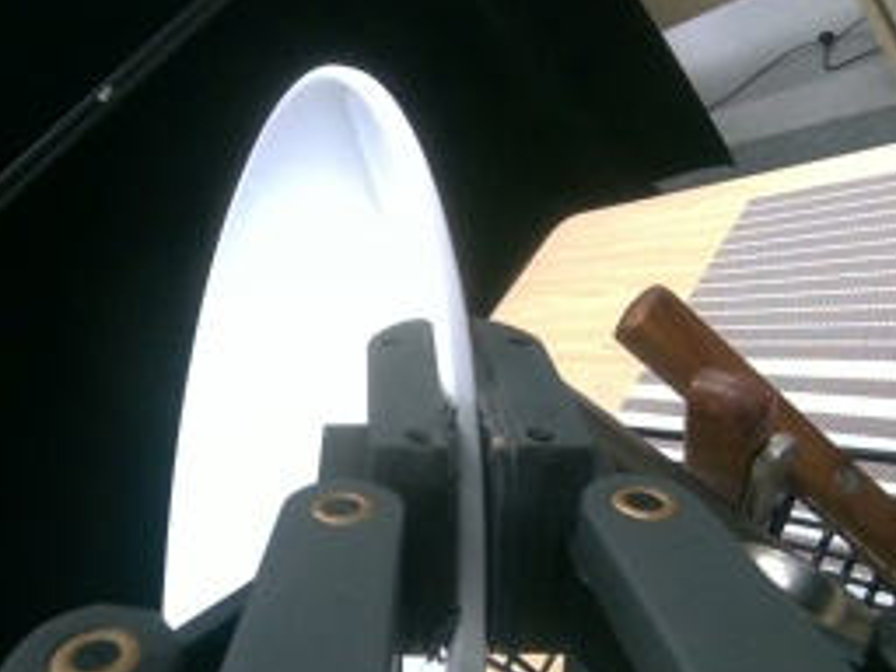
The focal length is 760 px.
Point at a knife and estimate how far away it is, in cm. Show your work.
Position in the image: (663, 334)
Endpoints: (791, 482), (829, 441)
Apparent size = sqrt((829 - 791)**2 + (482 - 441)**2) = 56 px
Physical size ~ 1.3 cm
Distance = focal length * physical size / apparent size = 760 * 1.3 / 56 = 17.6 cm
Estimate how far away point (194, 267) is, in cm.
133.0
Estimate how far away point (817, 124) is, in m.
1.694
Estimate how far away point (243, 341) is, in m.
0.247
